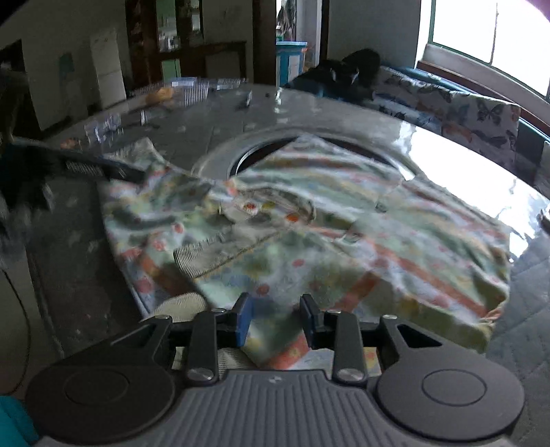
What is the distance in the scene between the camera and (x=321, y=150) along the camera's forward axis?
0.35m

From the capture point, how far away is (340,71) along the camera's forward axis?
1298mm

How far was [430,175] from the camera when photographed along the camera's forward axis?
32.0 centimetres

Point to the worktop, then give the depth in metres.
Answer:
[447, 145], 0.416 metres

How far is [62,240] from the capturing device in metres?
0.22

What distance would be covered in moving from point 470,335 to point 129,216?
0.34m

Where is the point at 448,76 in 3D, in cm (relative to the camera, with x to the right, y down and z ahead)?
(143.0, -133.4, 141.8)

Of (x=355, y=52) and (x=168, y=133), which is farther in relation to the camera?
(x=355, y=52)

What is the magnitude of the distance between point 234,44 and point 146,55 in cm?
228.5

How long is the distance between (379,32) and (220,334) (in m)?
2.27

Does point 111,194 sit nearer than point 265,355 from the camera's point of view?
No

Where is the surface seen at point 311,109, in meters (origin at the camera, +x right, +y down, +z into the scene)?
(0.079, -0.275, 0.496)

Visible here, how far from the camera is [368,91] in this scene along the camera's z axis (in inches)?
60.51

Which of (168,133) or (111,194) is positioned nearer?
(111,194)

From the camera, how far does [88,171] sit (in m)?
0.16

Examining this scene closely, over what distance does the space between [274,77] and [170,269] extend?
3.04m

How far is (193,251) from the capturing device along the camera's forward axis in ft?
0.63

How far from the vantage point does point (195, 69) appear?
264.9 cm
